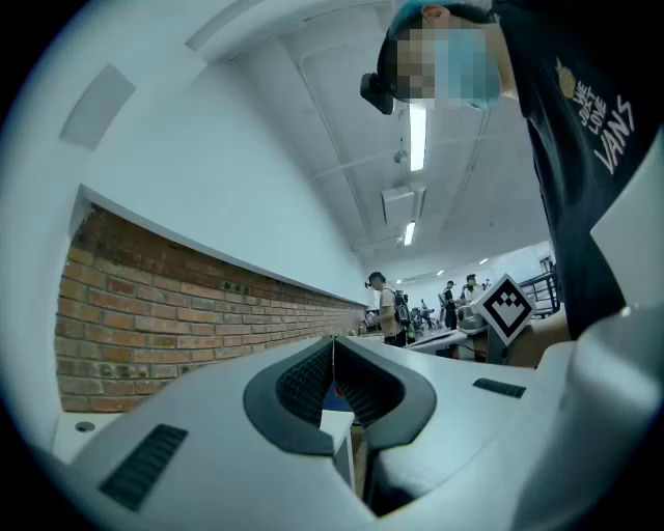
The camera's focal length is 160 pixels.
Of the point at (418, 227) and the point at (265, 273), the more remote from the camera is the point at (418, 227).
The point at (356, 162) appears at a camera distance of 1.99 m.
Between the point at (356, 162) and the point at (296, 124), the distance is 0.94 m.
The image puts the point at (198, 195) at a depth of 0.54 m.
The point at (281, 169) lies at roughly 1.30 m from the camera.
